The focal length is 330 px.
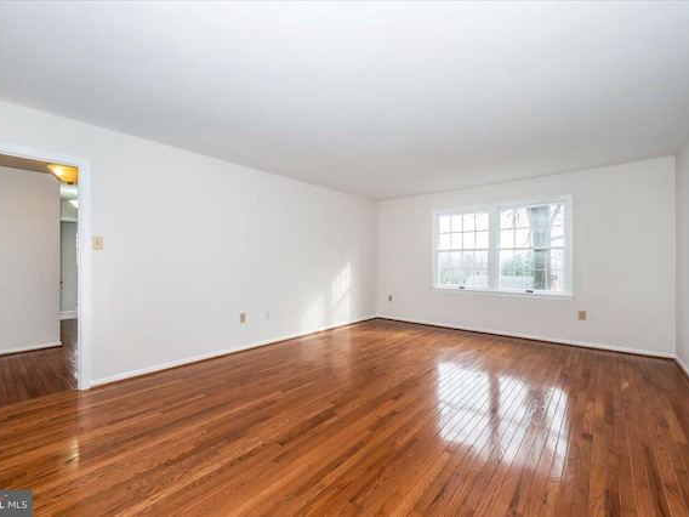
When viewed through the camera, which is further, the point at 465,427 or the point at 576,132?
the point at 576,132

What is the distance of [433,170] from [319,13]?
10.5 feet

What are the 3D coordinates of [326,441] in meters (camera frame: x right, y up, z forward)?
(-0.12, -1.20, 2.18)

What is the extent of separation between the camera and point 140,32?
183 centimetres

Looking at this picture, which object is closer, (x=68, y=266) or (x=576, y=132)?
(x=576, y=132)

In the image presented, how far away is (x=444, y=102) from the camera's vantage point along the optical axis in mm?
2666

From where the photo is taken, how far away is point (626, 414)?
260 cm

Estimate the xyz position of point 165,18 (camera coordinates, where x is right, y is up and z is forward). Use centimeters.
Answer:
(-95, 127, 173)

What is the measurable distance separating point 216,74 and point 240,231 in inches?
92.8

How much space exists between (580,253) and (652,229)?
0.77 metres

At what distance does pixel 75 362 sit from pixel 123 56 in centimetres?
358

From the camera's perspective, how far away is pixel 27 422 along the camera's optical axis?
93.5 inches

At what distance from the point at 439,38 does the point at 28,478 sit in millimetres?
3311

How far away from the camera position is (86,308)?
3032 millimetres

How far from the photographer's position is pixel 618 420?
2.50 metres

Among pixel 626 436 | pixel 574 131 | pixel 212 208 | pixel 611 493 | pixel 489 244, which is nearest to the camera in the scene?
pixel 611 493

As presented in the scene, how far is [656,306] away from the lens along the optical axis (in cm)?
419

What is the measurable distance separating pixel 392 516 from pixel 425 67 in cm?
254

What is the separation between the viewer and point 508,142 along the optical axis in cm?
355

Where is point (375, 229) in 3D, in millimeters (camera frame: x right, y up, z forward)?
(625, 584, 6829)

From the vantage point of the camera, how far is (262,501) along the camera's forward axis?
1.62 meters

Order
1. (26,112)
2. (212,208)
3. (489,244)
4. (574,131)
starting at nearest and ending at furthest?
1. (26,112)
2. (574,131)
3. (212,208)
4. (489,244)
